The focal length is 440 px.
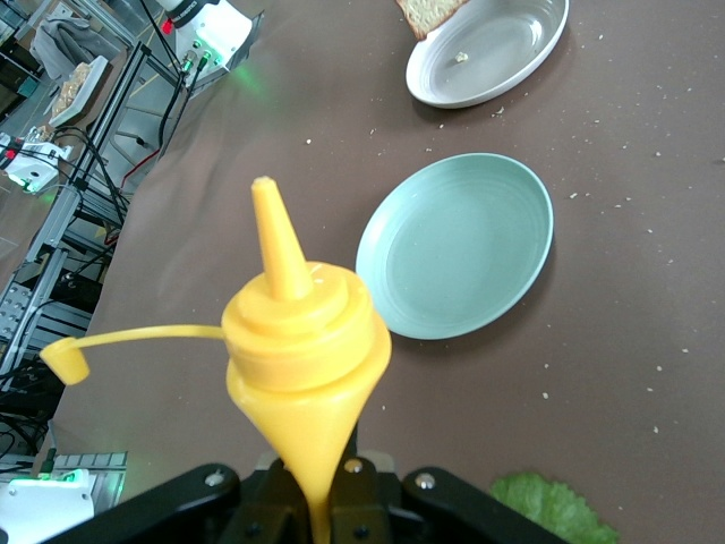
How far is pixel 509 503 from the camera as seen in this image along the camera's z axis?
30.2cm

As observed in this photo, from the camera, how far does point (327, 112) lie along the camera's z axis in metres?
0.689

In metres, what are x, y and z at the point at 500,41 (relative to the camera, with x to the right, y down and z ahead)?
(0.160, -0.277, 0.519)

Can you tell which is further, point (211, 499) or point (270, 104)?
point (270, 104)

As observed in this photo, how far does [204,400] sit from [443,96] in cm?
47.6

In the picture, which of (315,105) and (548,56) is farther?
(315,105)

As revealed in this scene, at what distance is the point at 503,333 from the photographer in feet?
1.209

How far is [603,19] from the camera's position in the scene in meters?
0.462

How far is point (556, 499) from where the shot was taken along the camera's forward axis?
29.1cm

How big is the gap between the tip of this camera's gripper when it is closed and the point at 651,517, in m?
0.229

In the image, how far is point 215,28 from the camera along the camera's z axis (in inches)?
38.98

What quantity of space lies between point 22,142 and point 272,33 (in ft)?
3.693

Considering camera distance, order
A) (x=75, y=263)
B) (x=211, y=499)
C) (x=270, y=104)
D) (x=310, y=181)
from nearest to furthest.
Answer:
(x=211, y=499), (x=310, y=181), (x=270, y=104), (x=75, y=263)

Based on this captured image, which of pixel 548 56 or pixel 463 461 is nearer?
pixel 463 461

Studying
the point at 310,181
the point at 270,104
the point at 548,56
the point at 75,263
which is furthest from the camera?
the point at 75,263

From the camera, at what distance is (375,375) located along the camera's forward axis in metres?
0.116

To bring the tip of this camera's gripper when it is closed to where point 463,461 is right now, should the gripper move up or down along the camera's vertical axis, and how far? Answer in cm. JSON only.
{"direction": "down", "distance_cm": 8.6}

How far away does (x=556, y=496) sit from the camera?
0.959ft

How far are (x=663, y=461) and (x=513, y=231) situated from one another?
0.682ft

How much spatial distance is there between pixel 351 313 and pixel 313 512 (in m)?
0.052

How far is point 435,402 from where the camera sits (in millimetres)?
374

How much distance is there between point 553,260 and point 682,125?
0.154 meters

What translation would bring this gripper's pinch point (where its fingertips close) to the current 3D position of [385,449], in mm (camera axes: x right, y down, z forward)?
(28, 93, 217)

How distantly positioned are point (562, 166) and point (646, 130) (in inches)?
2.81

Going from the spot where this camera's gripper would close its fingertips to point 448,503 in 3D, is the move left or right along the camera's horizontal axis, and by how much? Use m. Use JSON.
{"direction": "right", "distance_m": 0.030}

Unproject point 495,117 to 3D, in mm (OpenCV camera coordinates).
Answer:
(144, -173, 484)

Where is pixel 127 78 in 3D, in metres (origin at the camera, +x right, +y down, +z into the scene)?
(-0.968, -0.793, 1.765)
